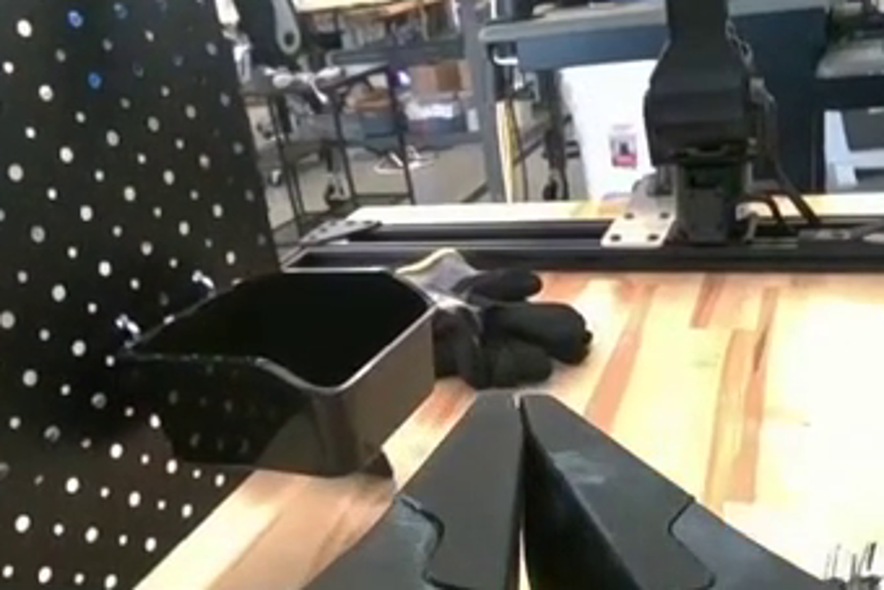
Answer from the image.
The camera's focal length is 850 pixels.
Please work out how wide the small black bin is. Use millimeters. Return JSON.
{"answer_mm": 129}
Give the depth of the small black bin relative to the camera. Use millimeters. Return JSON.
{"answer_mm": 312}
